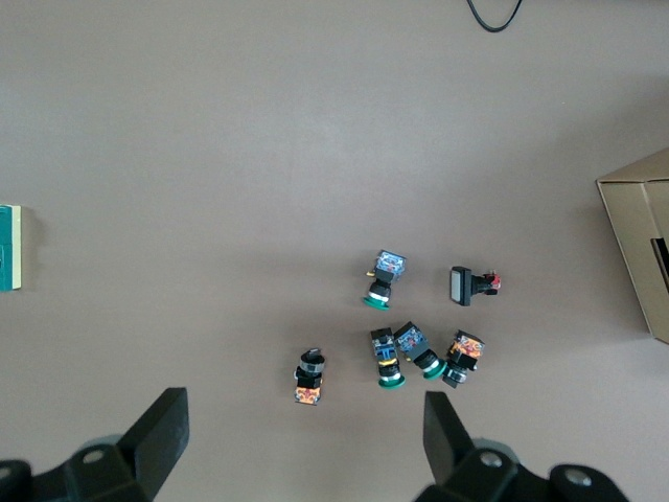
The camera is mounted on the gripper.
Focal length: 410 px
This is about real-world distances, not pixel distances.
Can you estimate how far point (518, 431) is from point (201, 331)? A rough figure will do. 500 millimeters
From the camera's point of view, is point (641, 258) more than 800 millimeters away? no
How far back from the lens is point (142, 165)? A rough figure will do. 561 millimeters
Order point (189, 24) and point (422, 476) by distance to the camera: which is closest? point (189, 24)
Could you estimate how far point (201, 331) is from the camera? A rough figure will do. 593 millimeters
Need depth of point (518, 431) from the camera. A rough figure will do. 607 millimeters
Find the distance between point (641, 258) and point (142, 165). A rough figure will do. 686 millimeters
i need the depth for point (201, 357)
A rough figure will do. 598 millimeters
